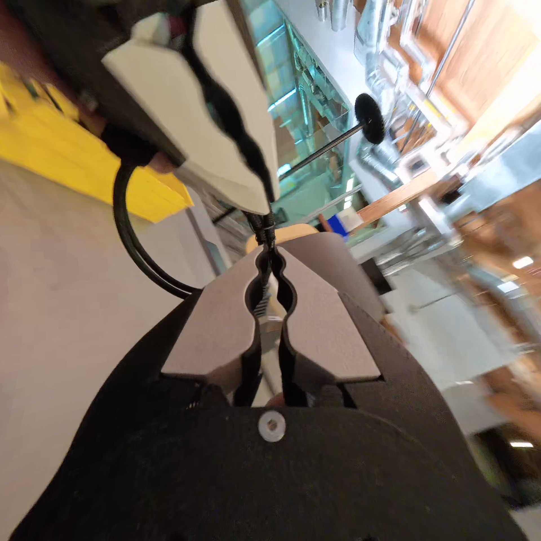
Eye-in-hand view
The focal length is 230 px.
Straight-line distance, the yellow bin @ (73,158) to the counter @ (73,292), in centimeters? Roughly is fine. roughly 19 cm
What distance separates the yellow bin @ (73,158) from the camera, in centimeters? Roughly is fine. roughly 32 cm
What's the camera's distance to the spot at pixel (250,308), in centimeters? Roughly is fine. roughly 9 cm
